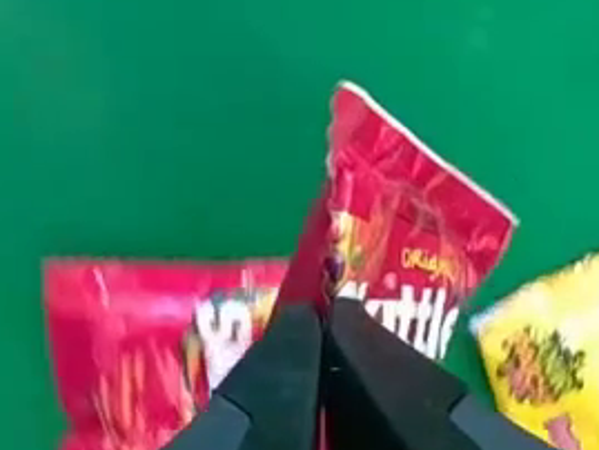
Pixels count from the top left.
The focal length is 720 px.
The depth of the spot at pixel (275, 402) is 0.07 meters.
The distance from the spot at pixel (275, 402) to the spot at pixel (582, 237) is 0.17 meters.
The camera's distance to the spot at pixel (250, 27) comes out to 0.20 meters.
The range offset of the spot at pixel (584, 366) beyond the spot at pixel (439, 426) is 0.15 meters.
The spot at pixel (577, 290) appears at a camera distance of 0.22 meters.
